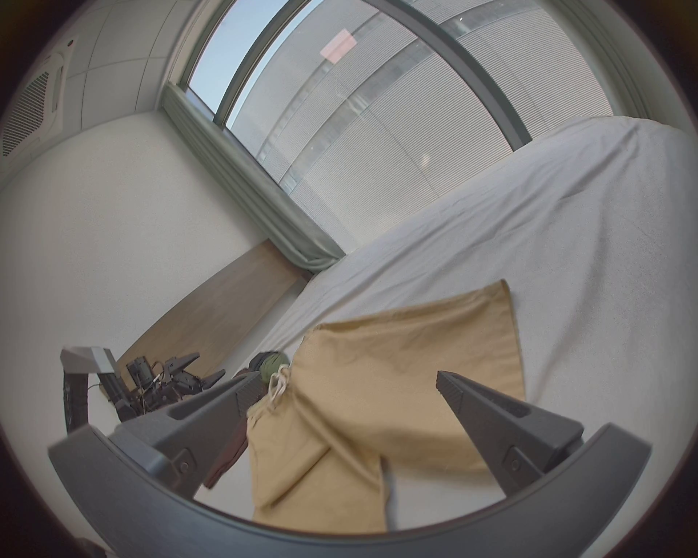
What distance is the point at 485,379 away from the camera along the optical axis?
14.8 centimetres

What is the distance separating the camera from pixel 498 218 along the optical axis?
339mm

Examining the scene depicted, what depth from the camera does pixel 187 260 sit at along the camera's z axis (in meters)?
0.942

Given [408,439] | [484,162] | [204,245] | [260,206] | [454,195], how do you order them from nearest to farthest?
[408,439] → [454,195] → [484,162] → [204,245] → [260,206]

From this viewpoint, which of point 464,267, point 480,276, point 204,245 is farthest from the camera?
point 204,245

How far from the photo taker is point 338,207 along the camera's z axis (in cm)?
126.8

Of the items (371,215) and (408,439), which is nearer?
(408,439)

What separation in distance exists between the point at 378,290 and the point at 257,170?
1.265m

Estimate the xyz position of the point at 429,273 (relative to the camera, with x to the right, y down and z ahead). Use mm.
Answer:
(172, -12, 385)

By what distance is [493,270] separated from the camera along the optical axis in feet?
0.822

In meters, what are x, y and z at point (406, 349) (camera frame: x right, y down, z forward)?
(0.079, 0.097, 0.245)

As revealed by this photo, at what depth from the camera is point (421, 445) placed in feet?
0.373

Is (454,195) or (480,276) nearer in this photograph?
(480,276)

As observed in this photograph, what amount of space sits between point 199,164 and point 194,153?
0.416ft

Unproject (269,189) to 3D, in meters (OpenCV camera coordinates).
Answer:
(-0.548, -0.625, 1.173)

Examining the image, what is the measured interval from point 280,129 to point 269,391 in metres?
1.510

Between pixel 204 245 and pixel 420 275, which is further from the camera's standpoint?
pixel 204 245

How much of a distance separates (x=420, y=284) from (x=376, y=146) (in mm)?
991

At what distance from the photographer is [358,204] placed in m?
1.211

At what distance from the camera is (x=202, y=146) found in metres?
1.068

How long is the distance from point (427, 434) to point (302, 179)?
4.752ft

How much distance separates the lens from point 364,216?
1243 millimetres

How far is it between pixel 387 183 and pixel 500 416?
1225 millimetres
